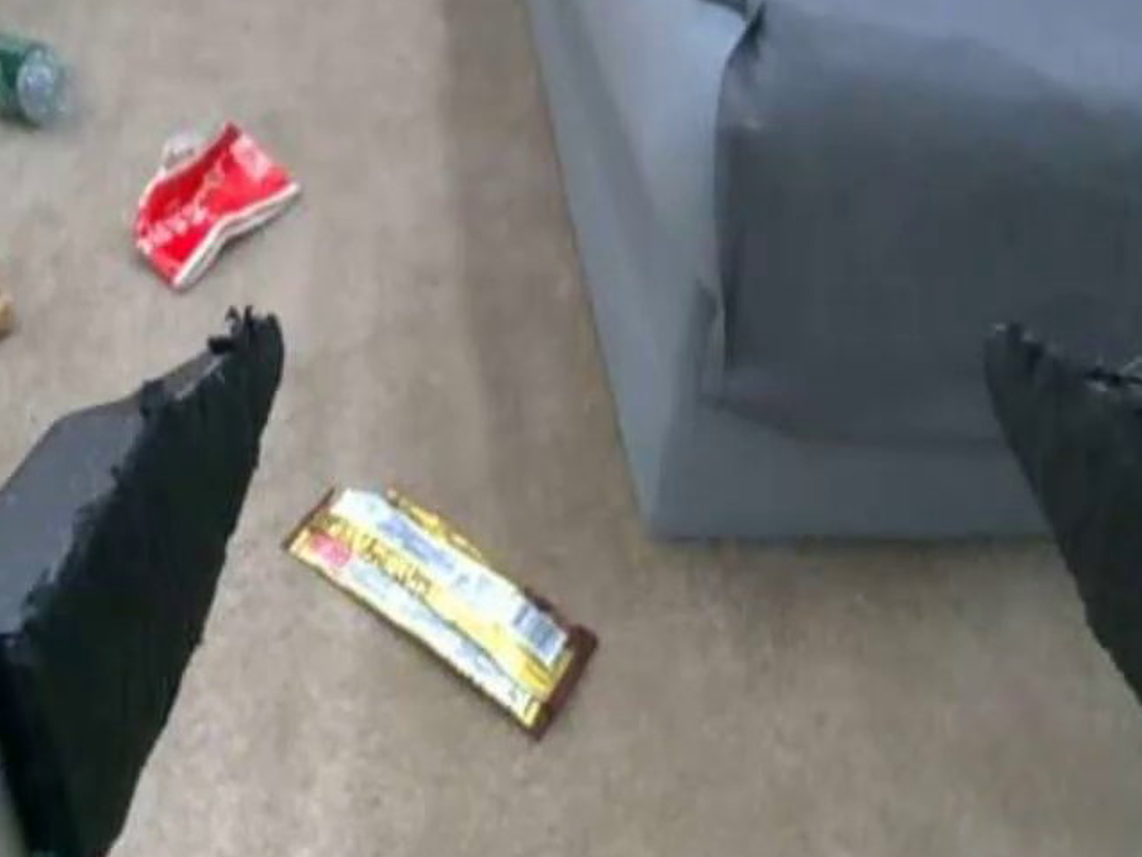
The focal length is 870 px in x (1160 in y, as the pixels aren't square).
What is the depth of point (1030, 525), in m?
0.67
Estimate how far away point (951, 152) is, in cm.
45.8
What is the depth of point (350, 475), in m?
0.65
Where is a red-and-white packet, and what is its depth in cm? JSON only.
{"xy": [220, 190], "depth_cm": 81.7}
